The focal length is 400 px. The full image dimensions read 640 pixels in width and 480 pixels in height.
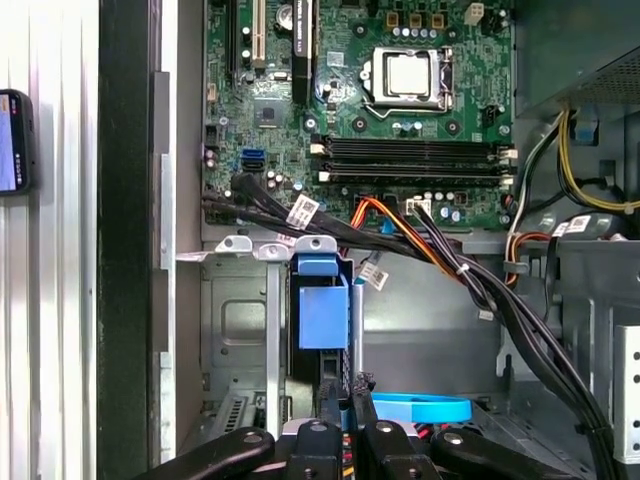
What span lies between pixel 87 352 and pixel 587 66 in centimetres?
41.1

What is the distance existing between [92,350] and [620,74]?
42.0cm

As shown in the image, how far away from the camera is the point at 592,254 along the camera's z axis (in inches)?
9.14

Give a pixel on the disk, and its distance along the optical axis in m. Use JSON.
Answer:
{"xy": [321, 315], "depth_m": 0.164}

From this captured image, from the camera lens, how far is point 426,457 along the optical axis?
3.75 inches

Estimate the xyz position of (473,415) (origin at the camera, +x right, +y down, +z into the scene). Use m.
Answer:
(0.123, 0.135, 0.312)

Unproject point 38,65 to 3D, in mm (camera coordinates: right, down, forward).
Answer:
(-220, -141, 307)

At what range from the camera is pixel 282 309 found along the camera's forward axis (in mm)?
172

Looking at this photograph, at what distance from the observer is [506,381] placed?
1.099 feet

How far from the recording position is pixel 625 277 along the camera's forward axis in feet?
0.687

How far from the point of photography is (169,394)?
0.153m

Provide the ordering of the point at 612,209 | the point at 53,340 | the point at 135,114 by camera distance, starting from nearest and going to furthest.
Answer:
1. the point at 135,114
2. the point at 612,209
3. the point at 53,340

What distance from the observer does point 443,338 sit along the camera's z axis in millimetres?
334

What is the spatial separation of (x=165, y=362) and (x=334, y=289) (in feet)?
0.237

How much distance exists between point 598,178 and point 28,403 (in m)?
0.501

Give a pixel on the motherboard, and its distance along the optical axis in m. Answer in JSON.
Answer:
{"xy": [400, 100], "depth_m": 0.309}

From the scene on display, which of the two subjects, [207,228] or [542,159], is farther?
[542,159]

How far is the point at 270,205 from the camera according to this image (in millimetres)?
245

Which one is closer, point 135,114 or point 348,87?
point 135,114
